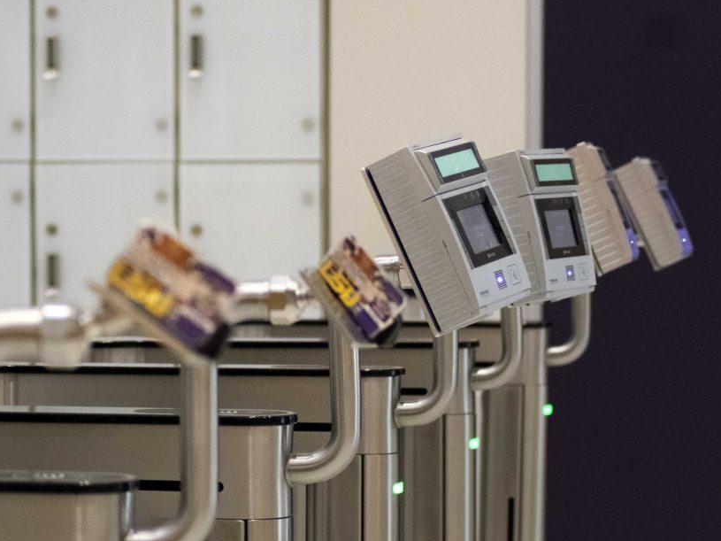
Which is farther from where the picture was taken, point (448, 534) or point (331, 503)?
point (448, 534)

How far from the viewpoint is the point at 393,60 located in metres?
9.89

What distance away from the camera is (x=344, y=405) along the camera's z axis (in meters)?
4.12

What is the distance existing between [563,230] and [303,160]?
4.53 m

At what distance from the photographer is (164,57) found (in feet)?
32.6

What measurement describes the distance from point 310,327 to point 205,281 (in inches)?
221

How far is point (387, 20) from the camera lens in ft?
32.4

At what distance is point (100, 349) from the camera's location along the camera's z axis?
6.74m

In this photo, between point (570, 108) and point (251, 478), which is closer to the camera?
point (251, 478)

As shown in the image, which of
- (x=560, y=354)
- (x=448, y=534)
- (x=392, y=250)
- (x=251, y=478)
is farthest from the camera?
(x=392, y=250)

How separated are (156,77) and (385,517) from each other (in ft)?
16.1

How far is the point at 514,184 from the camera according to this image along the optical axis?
17.8ft

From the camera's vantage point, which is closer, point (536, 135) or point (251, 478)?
point (251, 478)

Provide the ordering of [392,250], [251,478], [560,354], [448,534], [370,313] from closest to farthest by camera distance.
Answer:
[370,313] < [251,478] < [448,534] < [560,354] < [392,250]

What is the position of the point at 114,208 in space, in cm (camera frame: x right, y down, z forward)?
(-88, -22, 1004)

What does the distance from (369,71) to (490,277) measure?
17.8 ft

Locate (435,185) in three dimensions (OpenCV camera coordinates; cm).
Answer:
(12, -14, 451)

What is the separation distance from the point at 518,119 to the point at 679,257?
2.22 m

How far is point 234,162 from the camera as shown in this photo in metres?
9.92

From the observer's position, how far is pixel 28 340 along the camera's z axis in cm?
230

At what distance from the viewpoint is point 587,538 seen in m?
10.3

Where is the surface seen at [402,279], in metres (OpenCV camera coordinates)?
(0.08, 0.02, 5.05)

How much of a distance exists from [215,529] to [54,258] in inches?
244
